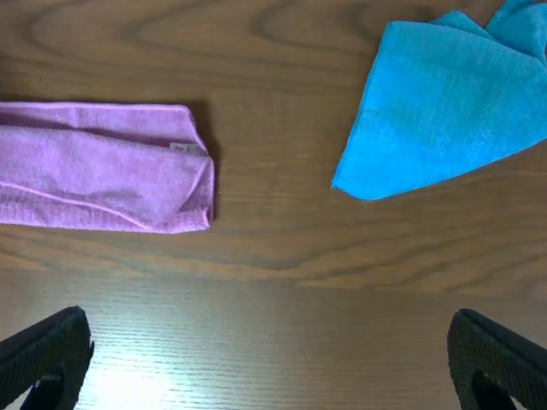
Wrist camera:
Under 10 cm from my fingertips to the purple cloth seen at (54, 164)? no
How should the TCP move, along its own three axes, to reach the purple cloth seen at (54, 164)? 20.7 cm left / 4.7 cm down / 27.1 cm forward
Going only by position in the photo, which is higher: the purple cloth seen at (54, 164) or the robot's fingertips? the purple cloth seen at (54, 164)
